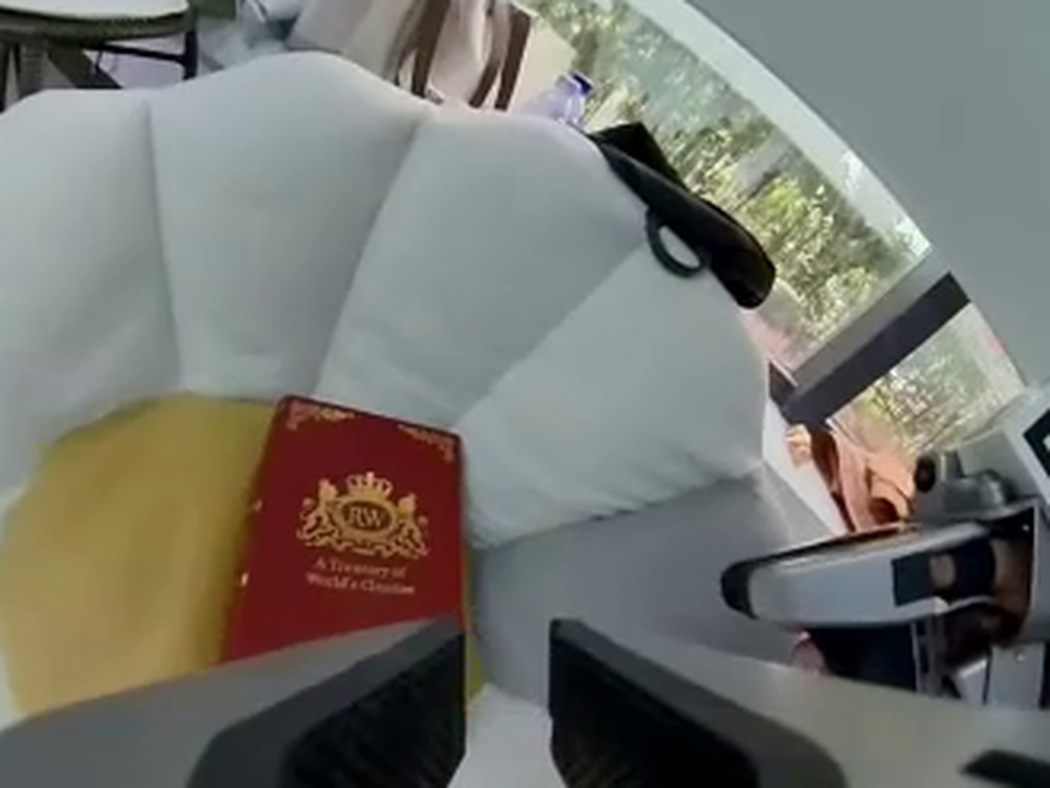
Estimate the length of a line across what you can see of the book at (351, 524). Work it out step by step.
Actual size ≈ 17.3 cm
Endpoints: (245, 528), (459, 521)
Size in the image = √((459 - 245)² + (528 - 521)²) = 214 px
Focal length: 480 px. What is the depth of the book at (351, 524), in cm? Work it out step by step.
Depth = focal length × actual size / size in the image = 480 × 17.3 / 214 = 38.8 cm
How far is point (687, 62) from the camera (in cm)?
89.2
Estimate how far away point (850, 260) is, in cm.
92.9
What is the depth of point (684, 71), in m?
0.909
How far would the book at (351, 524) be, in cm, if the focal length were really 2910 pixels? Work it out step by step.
Depth = focal length × actual size / size in the image = 2910 × 17.3 / 214 = 235.2 cm
